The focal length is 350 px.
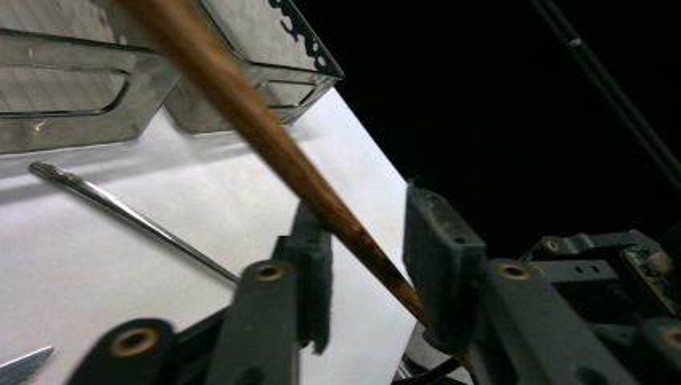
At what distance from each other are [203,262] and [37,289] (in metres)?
0.08

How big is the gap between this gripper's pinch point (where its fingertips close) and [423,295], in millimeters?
32

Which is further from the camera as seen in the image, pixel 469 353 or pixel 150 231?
pixel 150 231

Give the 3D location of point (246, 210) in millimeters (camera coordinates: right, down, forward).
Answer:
(-69, 13, 258)

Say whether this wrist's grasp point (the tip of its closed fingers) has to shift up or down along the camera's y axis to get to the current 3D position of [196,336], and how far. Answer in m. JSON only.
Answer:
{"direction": "down", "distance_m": 0.019}

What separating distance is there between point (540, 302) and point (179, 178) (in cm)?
22.1

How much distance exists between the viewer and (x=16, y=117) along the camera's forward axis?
0.484 ft

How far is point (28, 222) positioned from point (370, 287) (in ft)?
0.79

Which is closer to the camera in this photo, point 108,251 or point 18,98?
point 18,98

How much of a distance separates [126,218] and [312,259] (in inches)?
6.22

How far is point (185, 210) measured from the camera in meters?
0.22

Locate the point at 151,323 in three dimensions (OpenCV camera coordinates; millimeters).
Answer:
(-33, 23, 60)

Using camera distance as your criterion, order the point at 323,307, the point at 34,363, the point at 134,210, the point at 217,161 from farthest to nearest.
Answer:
the point at 217,161 > the point at 134,210 > the point at 34,363 > the point at 323,307

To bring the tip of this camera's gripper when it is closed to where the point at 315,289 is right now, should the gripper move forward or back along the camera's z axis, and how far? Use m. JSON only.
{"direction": "back", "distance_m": 0.036}

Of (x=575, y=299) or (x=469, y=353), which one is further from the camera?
(x=575, y=299)

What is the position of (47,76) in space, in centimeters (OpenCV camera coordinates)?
(-11.7, -4.7, 13.8)

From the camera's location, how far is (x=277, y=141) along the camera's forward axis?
6.8 cm

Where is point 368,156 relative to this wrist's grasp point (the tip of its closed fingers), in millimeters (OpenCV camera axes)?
(29, -57, 360)

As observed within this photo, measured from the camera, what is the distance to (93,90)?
0.525ft

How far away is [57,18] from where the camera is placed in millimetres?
227

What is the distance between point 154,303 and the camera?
176mm

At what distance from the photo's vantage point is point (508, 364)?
0.220 ft

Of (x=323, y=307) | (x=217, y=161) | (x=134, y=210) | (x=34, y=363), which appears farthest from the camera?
(x=217, y=161)

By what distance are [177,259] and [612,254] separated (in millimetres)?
218

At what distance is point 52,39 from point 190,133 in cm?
13.3

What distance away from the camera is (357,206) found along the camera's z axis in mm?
377

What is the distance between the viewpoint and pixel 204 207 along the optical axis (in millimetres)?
231
